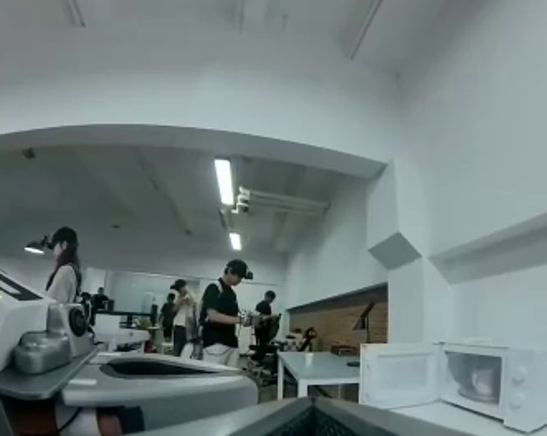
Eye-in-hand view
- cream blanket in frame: No
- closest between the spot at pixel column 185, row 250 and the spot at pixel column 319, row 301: spot at pixel column 319, row 301
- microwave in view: Yes
